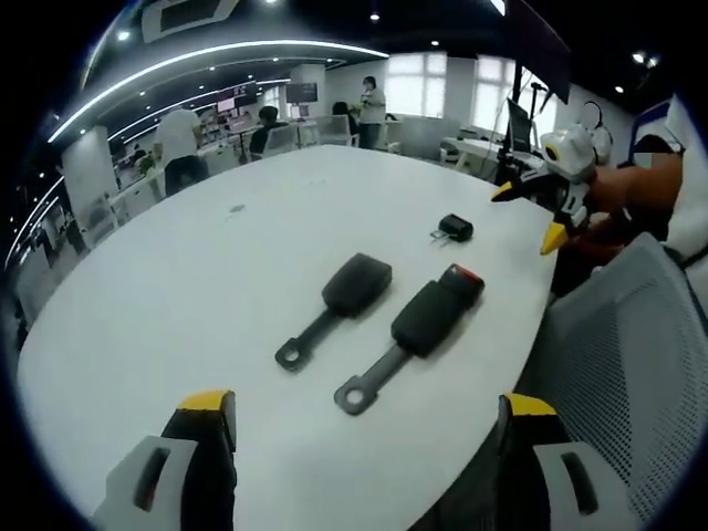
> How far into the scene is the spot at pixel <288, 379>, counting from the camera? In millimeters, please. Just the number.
187
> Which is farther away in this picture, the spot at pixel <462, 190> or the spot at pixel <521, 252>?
spot at pixel <462, 190>
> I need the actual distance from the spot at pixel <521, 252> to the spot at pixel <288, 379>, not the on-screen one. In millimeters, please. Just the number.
408
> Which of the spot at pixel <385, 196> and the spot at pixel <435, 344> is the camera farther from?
spot at pixel <385, 196>
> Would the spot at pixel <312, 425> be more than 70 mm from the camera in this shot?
Yes
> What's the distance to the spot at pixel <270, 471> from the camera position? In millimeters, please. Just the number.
124
